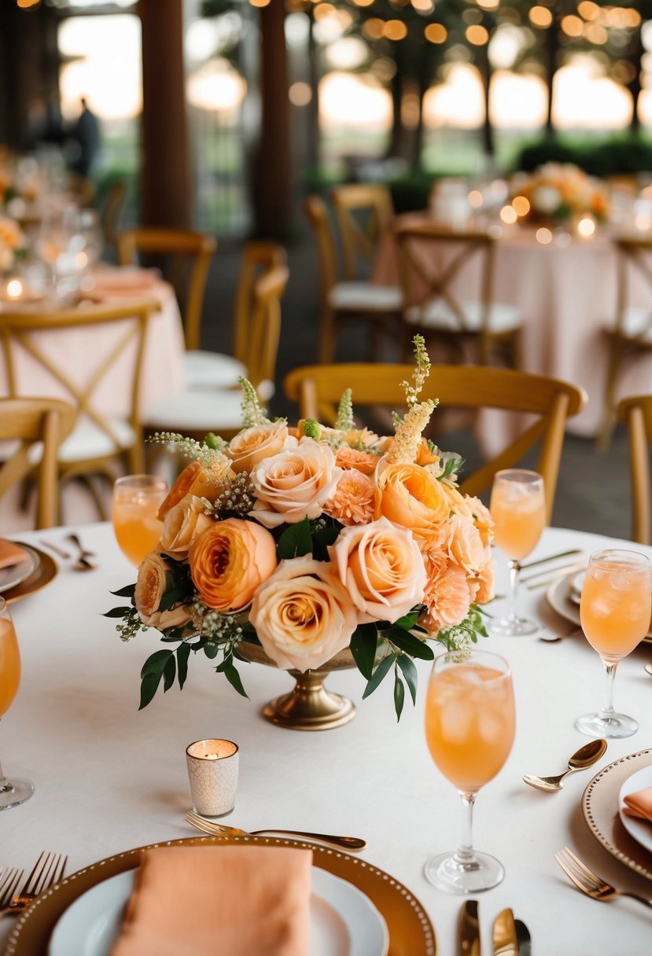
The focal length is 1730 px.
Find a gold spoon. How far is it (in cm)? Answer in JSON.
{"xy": [572, 766], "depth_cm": 162.2}
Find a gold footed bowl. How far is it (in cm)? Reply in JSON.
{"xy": [306, 694], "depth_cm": 171.3}
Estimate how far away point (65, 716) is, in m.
1.734
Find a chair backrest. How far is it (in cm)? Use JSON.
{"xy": [452, 395], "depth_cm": 265.9}
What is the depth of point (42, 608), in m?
1.977
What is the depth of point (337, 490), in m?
1.595
